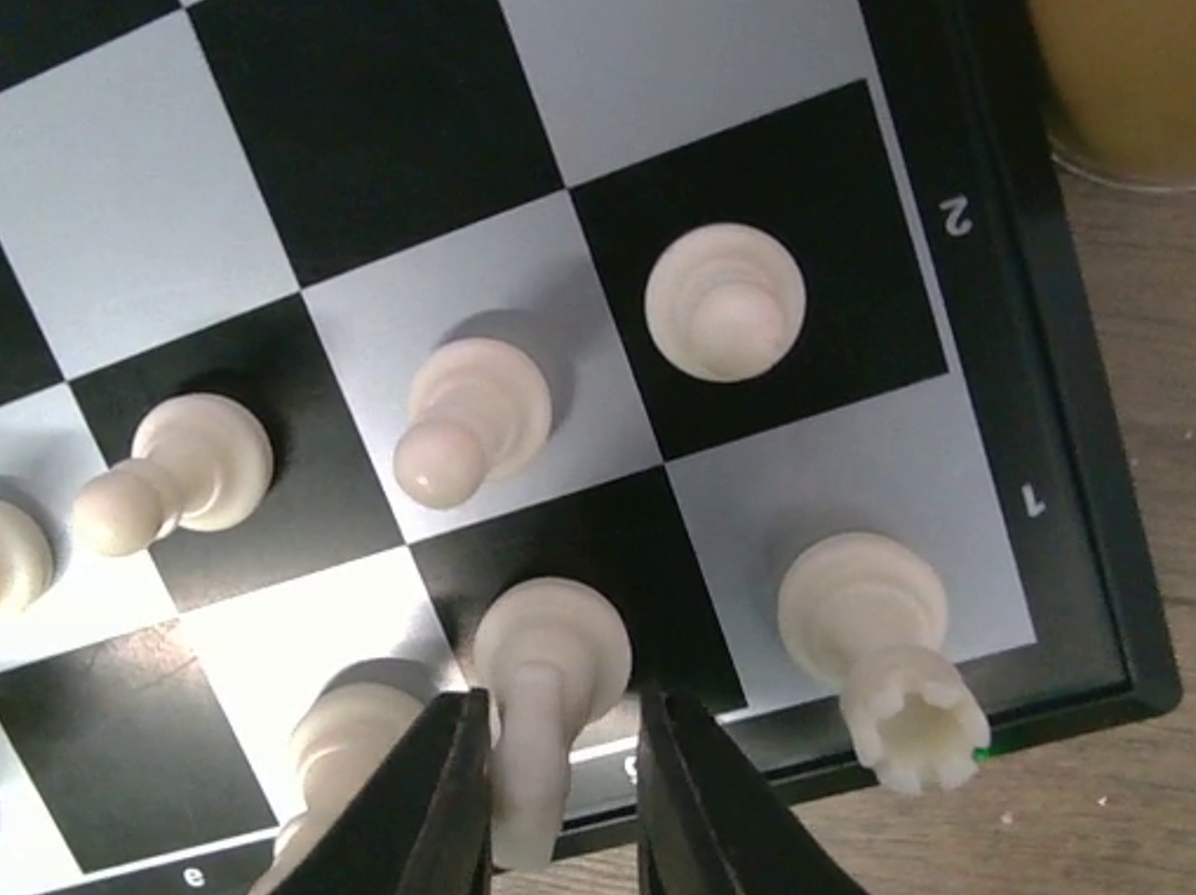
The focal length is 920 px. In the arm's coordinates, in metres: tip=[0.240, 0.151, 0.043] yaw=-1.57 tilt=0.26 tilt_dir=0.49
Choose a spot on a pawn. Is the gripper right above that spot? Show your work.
Pawn: pixel (200, 463)
Where the gripper would land: (562, 746)
Error right in the image ≈ -0.039 m
Error up in the image ≈ 0.028 m
Image right, in the arm's axes = (cos(yaw), sin(yaw)) = (cos(-1.57), sin(-1.57)) = (0.001, -1.000)
Image up, in the arm's axes = (-sin(yaw), cos(yaw)) = (1.000, 0.001)
Move = error right · image right + error up · image up = -0.039 · (0.001, -1.000) + 0.028 · (1.000, 0.001) = (0.028, 0.039) m
Goal = tip + move = (0.240, 0.151) + (0.028, 0.039) = (0.268, 0.190) m
Distance to move = √(0.028² + 0.039²) = 0.048 m
Lined up (within 0.02 m)? 0.048 ≥ 0.02, so no
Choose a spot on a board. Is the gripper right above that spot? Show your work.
Board: pixel (257, 128)
Where the gripper would land: (562, 746)
Error right in the image ≈ -0.034 m
Error up in the image ≈ 0.064 m
Image right, in the arm's axes = (cos(yaw), sin(yaw)) = (cos(-1.57), sin(-1.57)) = (0.001, -1.000)
Image up, in the arm's axes = (-sin(yaw), cos(yaw)) = (1.000, 0.001)
Move = error right · image right + error up · image up = -0.034 · (0.001, -1.000) + 0.064 · (1.000, 0.001) = (0.064, 0.034) m
Goal = tip + move = (0.240, 0.151) + (0.064, 0.034) = (0.304, 0.185) m
Distance to move = √(0.064² + 0.034²) = 0.072 m
Lined up (within 0.02 m)? 0.072 ≥ 0.02, so no
